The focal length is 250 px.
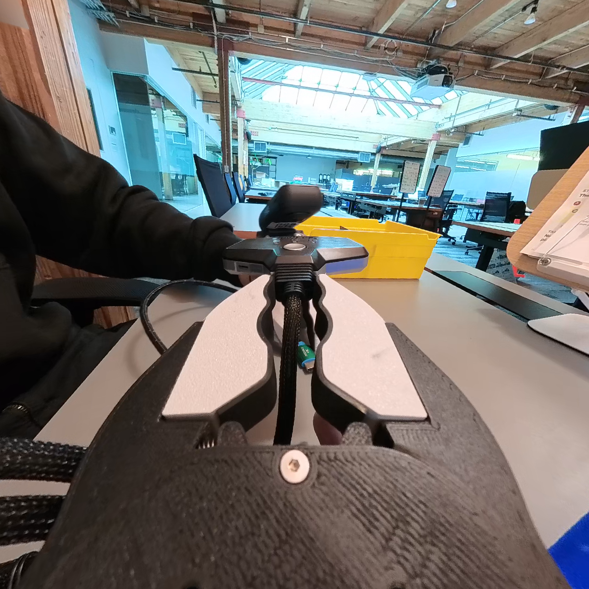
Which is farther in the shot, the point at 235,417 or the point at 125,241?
the point at 125,241

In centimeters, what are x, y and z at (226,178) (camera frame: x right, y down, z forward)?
(-86.9, -147.9, 314.7)

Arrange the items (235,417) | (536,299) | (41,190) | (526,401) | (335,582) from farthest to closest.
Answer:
(536,299) → (41,190) → (526,401) → (235,417) → (335,582)

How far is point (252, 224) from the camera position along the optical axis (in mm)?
949

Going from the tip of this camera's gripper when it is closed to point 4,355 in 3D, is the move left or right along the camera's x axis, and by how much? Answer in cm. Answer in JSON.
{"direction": "left", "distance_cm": 26.6}

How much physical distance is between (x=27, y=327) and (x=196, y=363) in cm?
31.3

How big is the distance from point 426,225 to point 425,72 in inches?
112.94

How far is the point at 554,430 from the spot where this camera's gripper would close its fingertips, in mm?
262

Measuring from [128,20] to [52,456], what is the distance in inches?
240.55

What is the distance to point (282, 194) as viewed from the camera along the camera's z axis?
8.94 inches

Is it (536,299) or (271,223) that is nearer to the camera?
(271,223)

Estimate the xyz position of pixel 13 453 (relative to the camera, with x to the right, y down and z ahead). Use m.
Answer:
(-0.070, 0.040, 0.062)

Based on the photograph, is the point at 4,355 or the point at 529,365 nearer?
the point at 4,355

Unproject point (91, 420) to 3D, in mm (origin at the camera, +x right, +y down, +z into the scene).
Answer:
(-152, 94, 185)

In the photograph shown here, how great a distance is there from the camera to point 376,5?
3.709 meters

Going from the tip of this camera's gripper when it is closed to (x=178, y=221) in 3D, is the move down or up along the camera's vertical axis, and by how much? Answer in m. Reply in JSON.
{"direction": "up", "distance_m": 0.098}

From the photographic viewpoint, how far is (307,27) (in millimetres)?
4109

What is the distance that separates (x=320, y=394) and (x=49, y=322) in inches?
15.29

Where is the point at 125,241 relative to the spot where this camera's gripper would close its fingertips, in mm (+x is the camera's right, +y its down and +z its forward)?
(-240, -67, 208)

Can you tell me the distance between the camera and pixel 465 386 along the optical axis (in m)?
0.252

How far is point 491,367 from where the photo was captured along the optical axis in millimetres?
284

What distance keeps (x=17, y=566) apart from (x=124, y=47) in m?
6.176

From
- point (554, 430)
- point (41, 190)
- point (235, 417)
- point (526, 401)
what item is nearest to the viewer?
point (235, 417)

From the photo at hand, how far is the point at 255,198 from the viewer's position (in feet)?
9.835

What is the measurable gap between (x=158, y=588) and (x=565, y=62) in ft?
25.880

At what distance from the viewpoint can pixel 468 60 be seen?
4.533 meters

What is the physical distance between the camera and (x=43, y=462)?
6.5 cm
